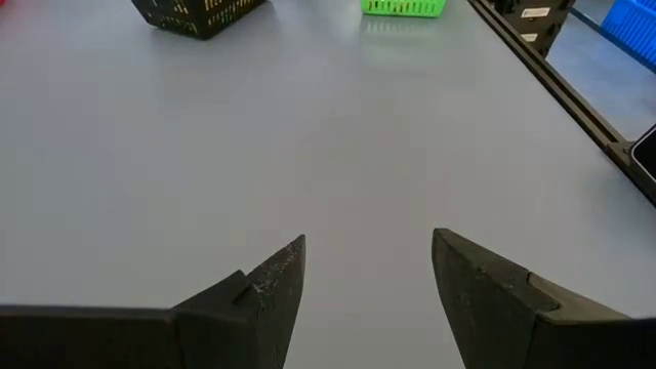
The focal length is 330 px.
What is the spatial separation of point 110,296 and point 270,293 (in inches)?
6.04

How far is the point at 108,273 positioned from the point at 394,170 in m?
0.186

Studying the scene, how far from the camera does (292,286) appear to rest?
87 mm

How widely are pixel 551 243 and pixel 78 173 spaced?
0.316 m

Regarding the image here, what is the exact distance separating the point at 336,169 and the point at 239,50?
0.639 ft

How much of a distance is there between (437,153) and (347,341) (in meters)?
0.148

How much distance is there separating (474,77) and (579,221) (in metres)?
0.163

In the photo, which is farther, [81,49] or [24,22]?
[24,22]

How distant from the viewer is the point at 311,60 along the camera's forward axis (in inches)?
12.88

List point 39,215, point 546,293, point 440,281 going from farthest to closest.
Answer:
point 39,215, point 440,281, point 546,293

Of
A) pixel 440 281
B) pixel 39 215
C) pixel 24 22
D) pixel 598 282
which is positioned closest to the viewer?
pixel 440 281

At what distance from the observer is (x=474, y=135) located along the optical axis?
25.5 centimetres

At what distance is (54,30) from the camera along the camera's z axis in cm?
37.4

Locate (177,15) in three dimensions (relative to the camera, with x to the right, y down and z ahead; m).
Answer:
(-0.159, -0.179, 0.342)

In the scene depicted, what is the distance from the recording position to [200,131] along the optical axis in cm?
26.1

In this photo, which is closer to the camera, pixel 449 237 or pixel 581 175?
pixel 449 237

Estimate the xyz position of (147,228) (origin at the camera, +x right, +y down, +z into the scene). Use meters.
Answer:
(-0.113, 0.025, 0.203)

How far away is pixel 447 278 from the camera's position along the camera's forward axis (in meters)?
0.090

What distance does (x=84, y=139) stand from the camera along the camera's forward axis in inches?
10.09

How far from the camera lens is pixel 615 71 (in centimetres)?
180.6

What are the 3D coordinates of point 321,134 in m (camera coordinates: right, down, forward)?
(-0.007, -0.041, 0.257)

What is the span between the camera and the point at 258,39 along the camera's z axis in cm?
35.7

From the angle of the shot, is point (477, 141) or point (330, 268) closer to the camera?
point (330, 268)
